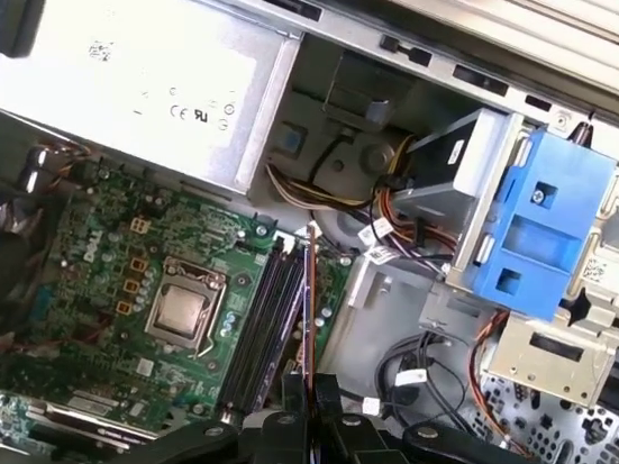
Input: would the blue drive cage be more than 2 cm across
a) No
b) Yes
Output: b
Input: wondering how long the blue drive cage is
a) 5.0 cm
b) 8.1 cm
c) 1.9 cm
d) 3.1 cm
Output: b
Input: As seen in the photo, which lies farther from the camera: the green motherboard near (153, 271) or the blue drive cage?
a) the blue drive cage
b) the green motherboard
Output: b
